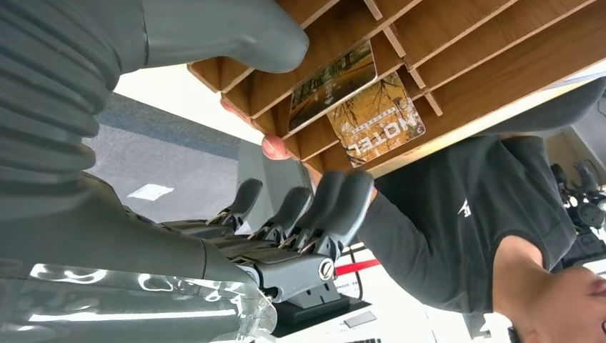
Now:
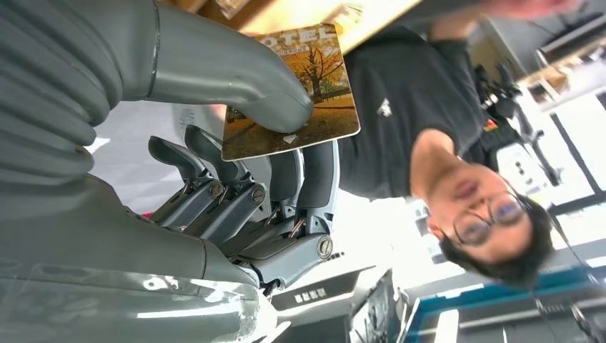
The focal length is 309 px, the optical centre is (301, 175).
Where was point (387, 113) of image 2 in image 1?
[468, 214]
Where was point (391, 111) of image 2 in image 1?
[471, 211]
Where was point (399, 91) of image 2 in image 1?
[476, 190]
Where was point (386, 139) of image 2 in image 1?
[461, 240]
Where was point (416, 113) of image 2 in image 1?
[496, 215]
